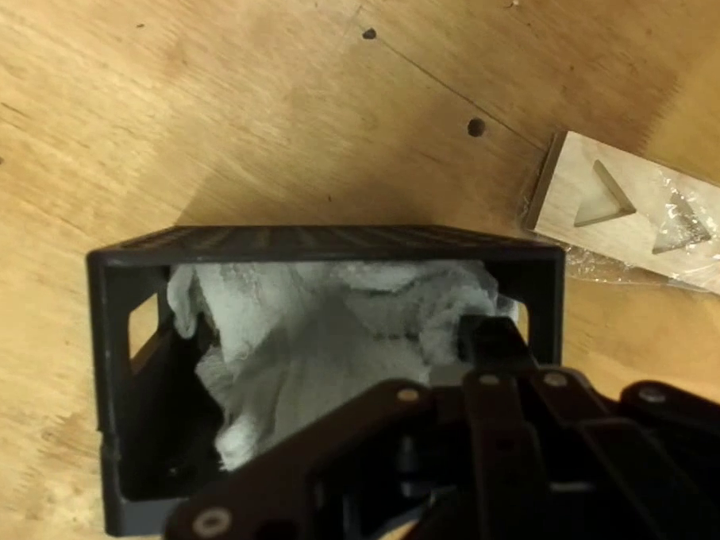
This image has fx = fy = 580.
lens-to-spot at 625,46 distance	300 millimeters
distance camera to the spot at 285,468	97 millimeters
the spot at 166,79 distance to camera	272 millimeters
